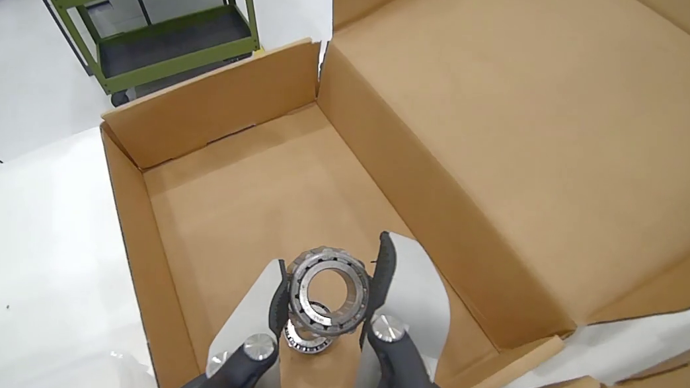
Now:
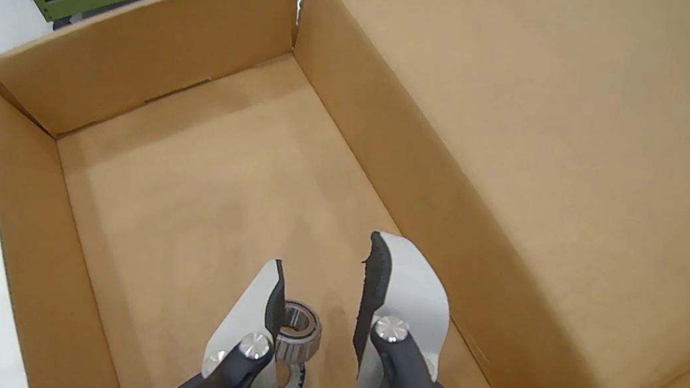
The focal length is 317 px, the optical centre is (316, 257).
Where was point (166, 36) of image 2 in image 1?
[226, 95]
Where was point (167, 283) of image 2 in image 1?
[227, 270]
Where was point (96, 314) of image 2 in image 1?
[174, 293]
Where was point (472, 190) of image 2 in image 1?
[451, 178]
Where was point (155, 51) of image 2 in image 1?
[217, 106]
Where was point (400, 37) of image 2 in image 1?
[393, 81]
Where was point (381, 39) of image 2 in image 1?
[379, 84]
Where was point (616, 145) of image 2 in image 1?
[557, 136]
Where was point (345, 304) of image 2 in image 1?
hidden
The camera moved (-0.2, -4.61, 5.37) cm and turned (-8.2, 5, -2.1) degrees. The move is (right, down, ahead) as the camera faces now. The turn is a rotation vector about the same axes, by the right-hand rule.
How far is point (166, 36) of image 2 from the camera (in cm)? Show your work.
Match in image 1: (226, 95)
Lens distortion: too large to triangulate
Depth ≈ 20.4 cm
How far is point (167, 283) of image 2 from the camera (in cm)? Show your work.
Match in image 1: (227, 270)
Lens distortion: small
Without the rotation = (227, 270) rotated by (8.2, -5, 2.1) degrees = (196, 220)
Shift in y = 220 - 283 = -63 px
Pixels from centre = 220 - 257 = -37 px
Depth = (focal length × move down - pixels from centre × move ahead) / shift = (317 × (-4.61) - (-37) × 5.37) / (-63) = (-1461.37 - (-198.69)) / (-63) = -1262.68 / (-63) = 20.0 cm
